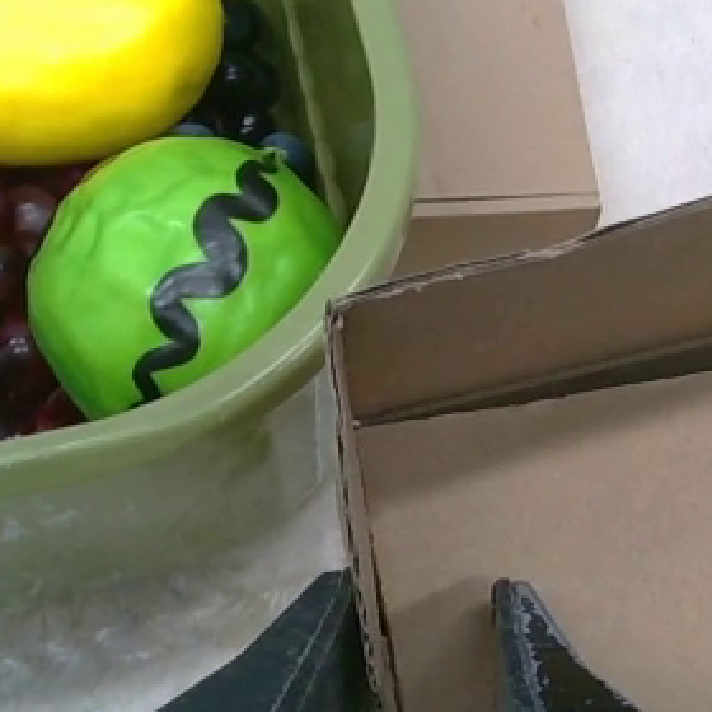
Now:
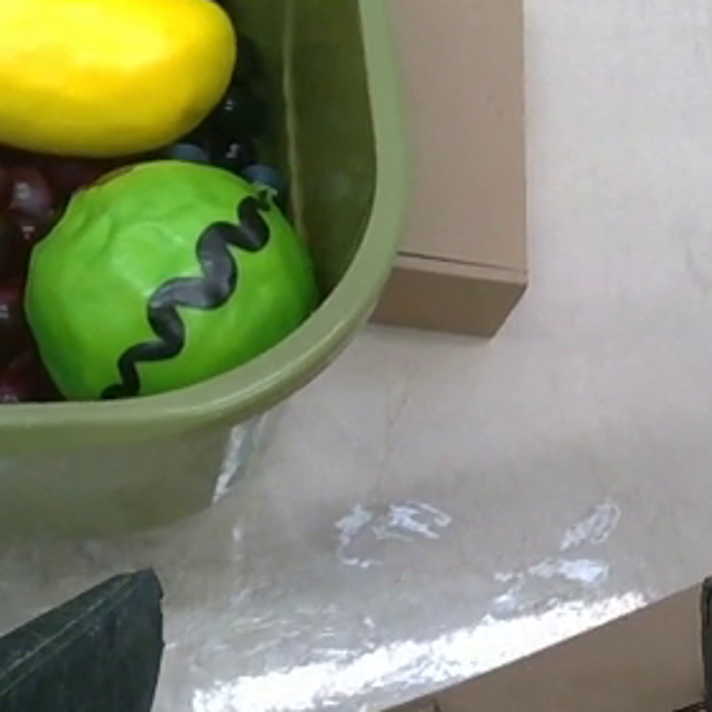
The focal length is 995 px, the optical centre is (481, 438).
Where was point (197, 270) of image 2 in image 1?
[199, 254]
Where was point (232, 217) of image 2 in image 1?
[231, 186]
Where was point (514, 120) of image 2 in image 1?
[556, 27]
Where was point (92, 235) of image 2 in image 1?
[79, 237]
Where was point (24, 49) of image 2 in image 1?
out of view
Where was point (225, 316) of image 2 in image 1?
[241, 301]
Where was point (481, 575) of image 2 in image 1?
hidden
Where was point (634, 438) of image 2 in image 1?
out of view
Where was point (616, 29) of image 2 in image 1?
out of view
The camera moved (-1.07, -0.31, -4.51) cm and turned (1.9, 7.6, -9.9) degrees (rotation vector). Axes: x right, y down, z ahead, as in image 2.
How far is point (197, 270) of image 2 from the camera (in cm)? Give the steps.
In image 1: (199, 254)
Lens distortion: small
Corrected for the turn = (199, 254) rotated by (-1.9, -7.6, 9.9) degrees = (88, 221)
Parallax in x = 88 − 197 = -109 px
Pixels from centre = 88 − 481 = -393 px
Depth = (focal length × move right − pixels from centre × move ahead) / parallax = (995 × (-1.07) − (-393) × (-4.51)) / (-109) = (-1064.65 − 1772.43) / (-109) = -2837.08 / (-109) = 26.0 cm
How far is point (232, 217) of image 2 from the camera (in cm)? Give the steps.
In image 1: (231, 186)
Lens distortion: small
Corrected for the turn = (231, 186) rotated by (-1.9, -7.6, 9.9) degrees = (135, 159)
Parallax in x = 135 − 232 = -97 px
Pixels from centre = 135 − 481 = -346 px
Depth = (focal length × move right − pixels from centre × move ahead) / parallax = (995 × (-1.07) − (-346) × (-4.51)) / (-97) = (-1064.65 − 1560.46) / (-97) = -2625.11 / (-97) = 27.1 cm
